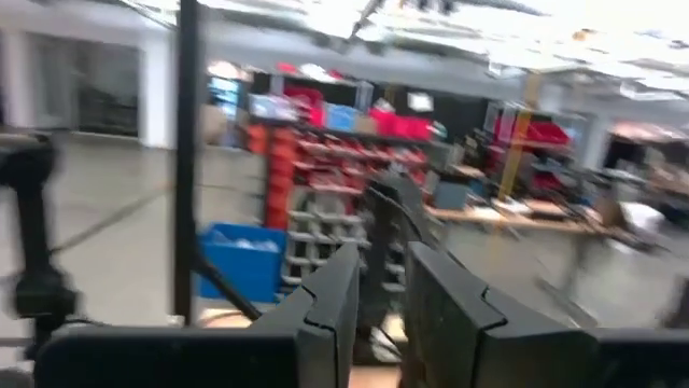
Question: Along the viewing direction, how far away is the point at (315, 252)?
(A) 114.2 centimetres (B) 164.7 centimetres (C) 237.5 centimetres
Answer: (C)

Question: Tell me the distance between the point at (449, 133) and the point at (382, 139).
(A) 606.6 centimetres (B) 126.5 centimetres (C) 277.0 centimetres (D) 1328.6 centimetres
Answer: (C)

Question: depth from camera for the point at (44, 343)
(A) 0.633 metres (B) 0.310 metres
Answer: (A)

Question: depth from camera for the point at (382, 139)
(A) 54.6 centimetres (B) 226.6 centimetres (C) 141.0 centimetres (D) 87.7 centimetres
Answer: (B)

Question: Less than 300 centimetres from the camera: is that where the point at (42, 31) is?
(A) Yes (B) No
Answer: (B)

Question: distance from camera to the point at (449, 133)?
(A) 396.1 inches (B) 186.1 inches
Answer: (B)

